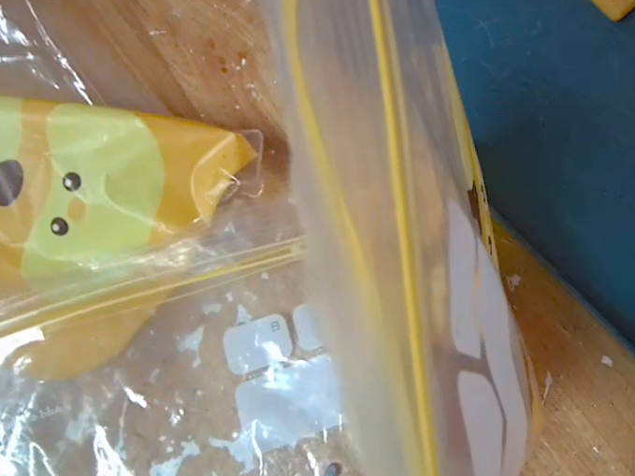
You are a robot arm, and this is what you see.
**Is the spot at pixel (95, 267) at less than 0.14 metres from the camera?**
no

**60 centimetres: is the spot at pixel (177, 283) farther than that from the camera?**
no

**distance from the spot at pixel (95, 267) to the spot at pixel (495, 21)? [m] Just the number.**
0.208

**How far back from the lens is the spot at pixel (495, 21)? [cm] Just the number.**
29.7

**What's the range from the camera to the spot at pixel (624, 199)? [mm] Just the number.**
252

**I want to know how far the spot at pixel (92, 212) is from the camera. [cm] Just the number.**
30.3

